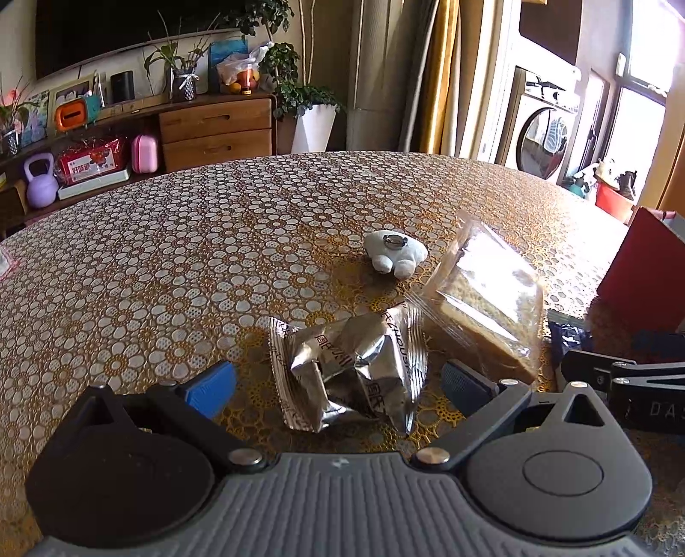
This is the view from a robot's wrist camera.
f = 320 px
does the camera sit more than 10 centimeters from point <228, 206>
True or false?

True.

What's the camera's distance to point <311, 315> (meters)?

0.222 meters.

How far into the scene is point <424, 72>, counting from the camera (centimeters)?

110.2 centimeters.

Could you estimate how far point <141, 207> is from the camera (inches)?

13.3 inches.

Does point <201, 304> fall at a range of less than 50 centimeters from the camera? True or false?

True.

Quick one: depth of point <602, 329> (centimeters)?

22.1 centimeters.

